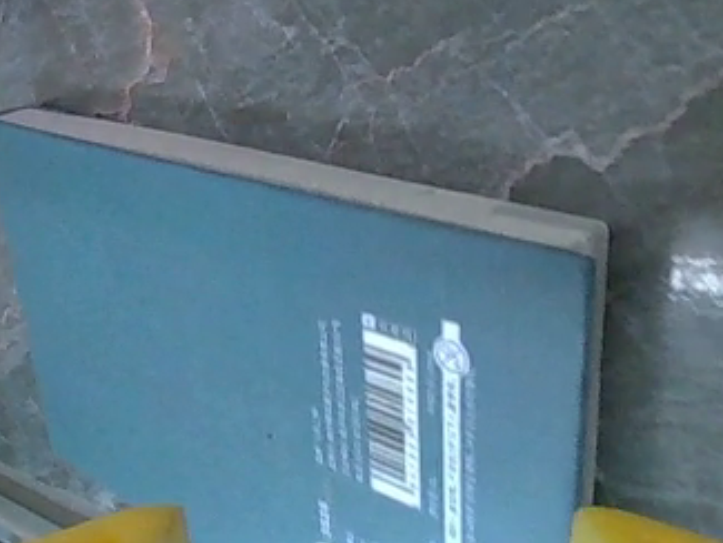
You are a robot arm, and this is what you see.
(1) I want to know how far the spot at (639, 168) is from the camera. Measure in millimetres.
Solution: 113 millimetres or so.
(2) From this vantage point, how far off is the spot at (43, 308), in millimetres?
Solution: It's about 209 millimetres away.
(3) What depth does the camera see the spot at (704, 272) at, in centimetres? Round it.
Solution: The spot at (704, 272) sits about 11 centimetres away.
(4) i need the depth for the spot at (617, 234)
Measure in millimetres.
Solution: Its depth is about 119 millimetres.
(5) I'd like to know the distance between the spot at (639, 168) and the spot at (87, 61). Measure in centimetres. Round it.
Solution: I get 12 centimetres.
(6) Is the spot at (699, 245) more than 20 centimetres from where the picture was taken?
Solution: No
